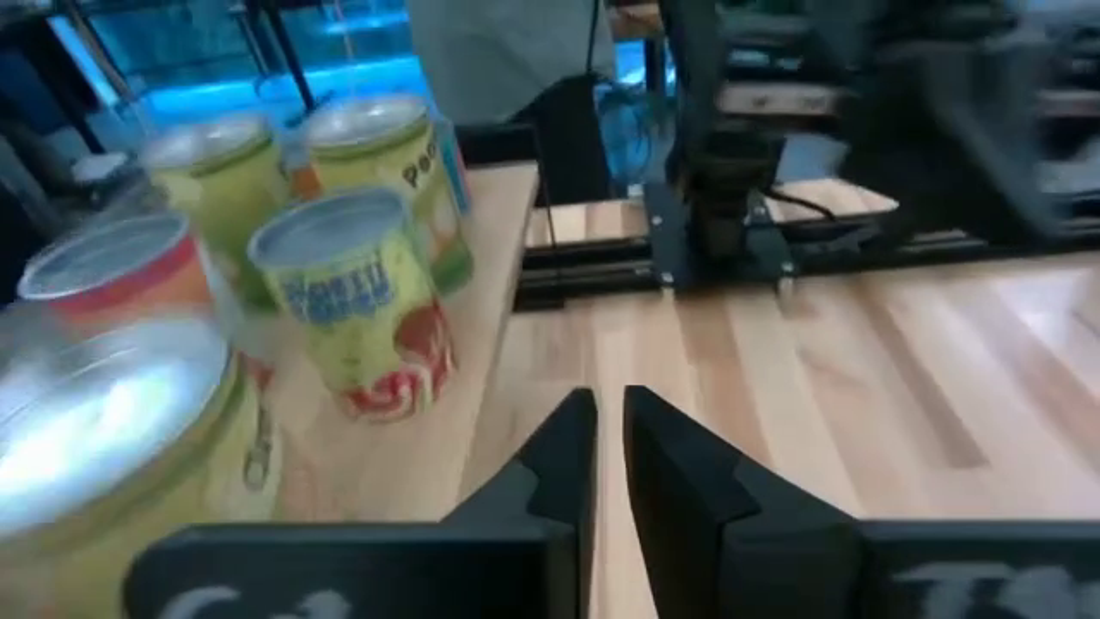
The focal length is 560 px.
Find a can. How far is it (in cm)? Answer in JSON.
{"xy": [391, 368], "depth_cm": 20.2}
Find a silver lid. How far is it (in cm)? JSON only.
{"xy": [105, 396], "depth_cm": 11.3}
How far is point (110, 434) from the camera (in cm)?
10.6
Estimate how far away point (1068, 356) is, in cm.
36.7
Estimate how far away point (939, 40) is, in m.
0.188
